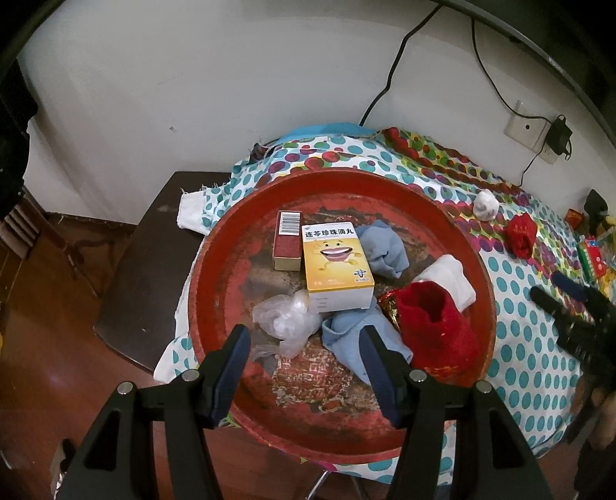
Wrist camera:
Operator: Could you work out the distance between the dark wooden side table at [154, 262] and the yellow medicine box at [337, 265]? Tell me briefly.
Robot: Close to 42.2 centimeters.
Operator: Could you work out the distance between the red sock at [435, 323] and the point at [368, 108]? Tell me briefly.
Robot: Close to 37.3 centimeters.
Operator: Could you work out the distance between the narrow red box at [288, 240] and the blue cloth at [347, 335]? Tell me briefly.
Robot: Close to 11.2 centimeters.
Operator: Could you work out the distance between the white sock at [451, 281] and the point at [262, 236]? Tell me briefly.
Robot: Close to 22.0 centimeters.
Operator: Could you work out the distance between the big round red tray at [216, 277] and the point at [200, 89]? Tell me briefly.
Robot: Close to 41.8 centimeters.
